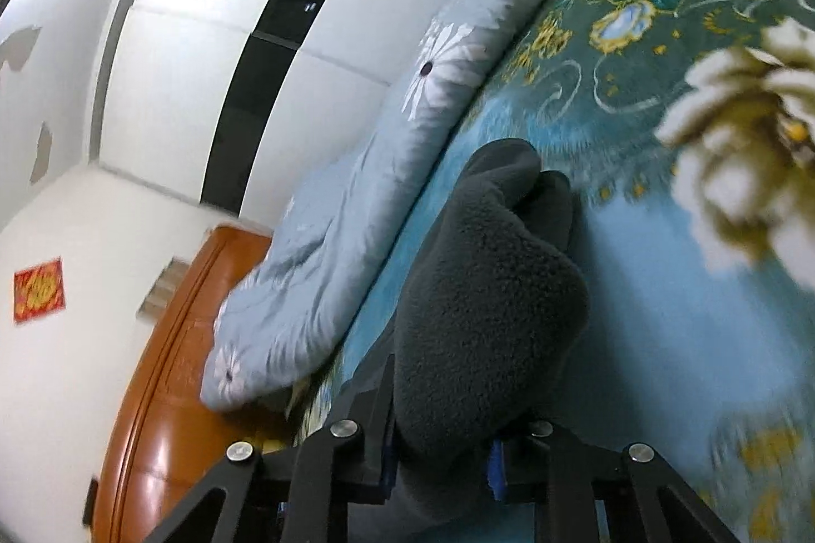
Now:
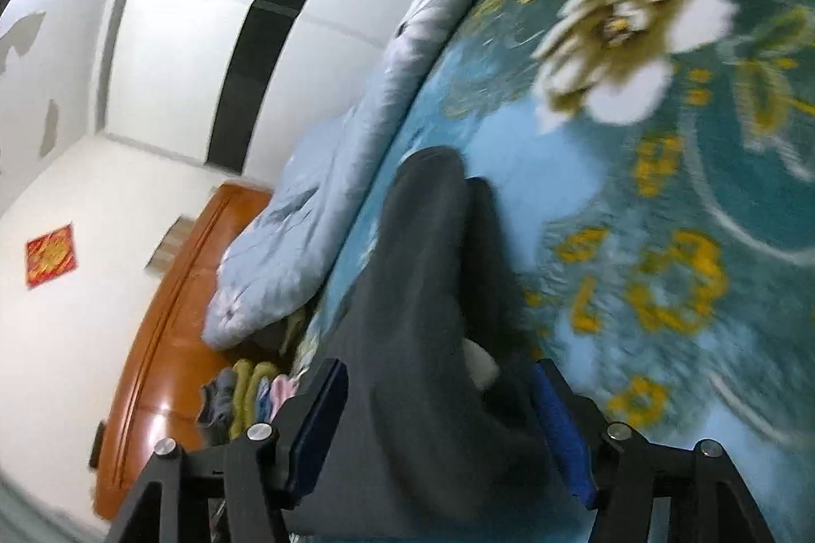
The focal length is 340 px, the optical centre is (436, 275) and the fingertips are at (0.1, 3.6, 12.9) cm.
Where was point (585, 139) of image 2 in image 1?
[777, 306]
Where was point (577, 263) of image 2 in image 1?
[764, 470]
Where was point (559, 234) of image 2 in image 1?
[742, 428]
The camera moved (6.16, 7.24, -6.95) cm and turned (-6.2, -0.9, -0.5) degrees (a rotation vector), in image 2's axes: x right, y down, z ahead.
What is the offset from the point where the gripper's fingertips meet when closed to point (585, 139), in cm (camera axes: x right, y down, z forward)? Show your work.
Same point in image 1: (777, 306)
Lens distortion: too large to triangulate
Estimated depth ≈ 14.9 cm
Right of the camera ≈ 7.5 cm
Down from the camera ≈ -6.8 cm
From the fingertips = (right, down, depth) − fingertips = (7.5, -6.8, 14.9) − (0.1, 3.6, 12.9) = (7.4, -10.4, 2.0) cm
Between the fingers? no
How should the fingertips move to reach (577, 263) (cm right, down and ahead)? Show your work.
Same point in image 1: (764, 470)
Lens distortion: too large to triangulate
Estimated depth ≈ 13.9 cm
Right of the camera ≈ 6.1 cm
Down from the camera ≈ -0.6 cm
From the fingertips = (right, down, depth) − fingertips = (6.1, -0.6, 13.9) − (0.1, 3.6, 12.9) = (6.0, -4.2, 1.0) cm
Between the fingers? no
